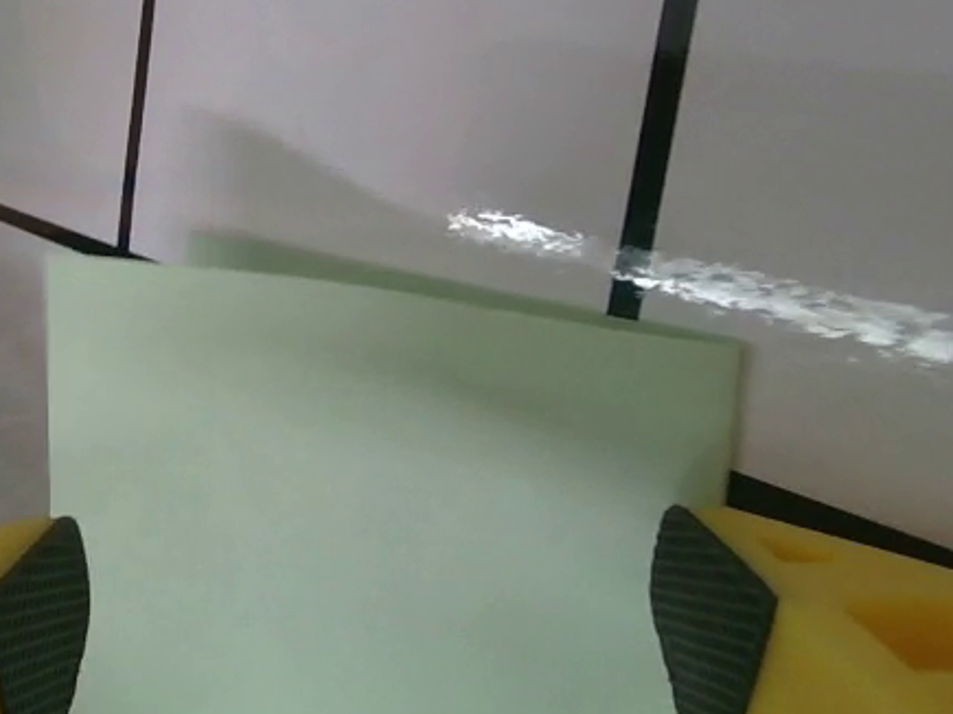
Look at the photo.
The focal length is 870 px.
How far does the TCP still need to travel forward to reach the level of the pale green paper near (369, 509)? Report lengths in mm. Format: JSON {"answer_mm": 26}
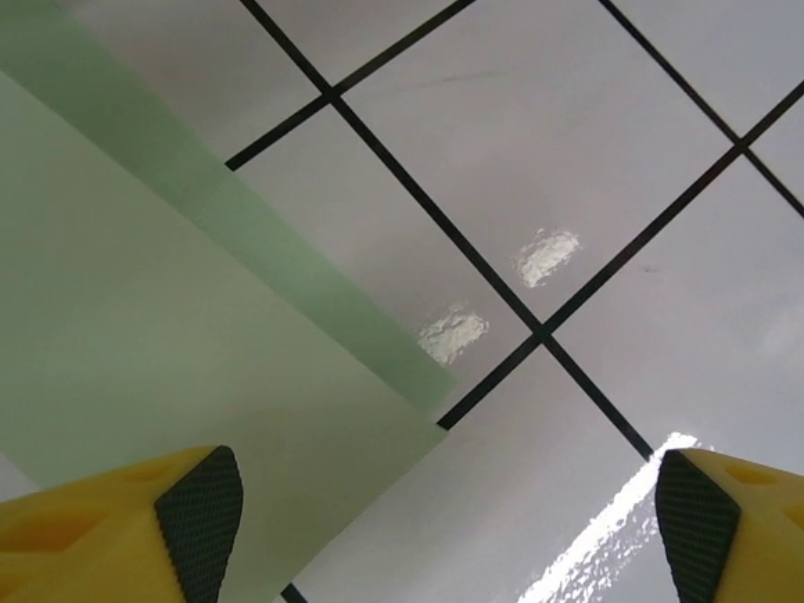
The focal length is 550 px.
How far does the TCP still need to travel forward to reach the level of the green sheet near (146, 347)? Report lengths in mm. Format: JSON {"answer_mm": 58}
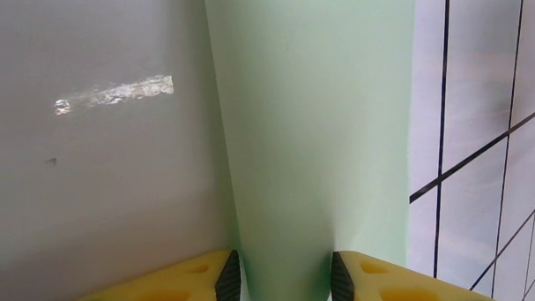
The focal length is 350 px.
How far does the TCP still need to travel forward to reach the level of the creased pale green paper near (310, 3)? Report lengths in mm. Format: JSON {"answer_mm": 31}
